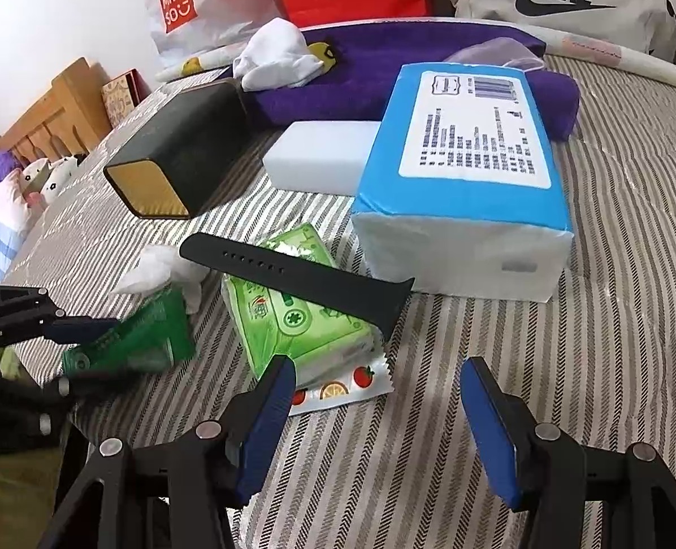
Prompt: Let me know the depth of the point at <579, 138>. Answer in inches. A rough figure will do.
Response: 9

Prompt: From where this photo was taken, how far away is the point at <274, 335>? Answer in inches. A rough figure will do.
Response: 6

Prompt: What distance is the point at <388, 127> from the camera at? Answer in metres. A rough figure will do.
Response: 0.16

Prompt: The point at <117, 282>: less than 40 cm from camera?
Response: Yes.

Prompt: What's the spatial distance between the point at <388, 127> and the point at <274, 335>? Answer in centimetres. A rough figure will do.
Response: 11

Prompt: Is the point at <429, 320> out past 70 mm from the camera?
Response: Yes.

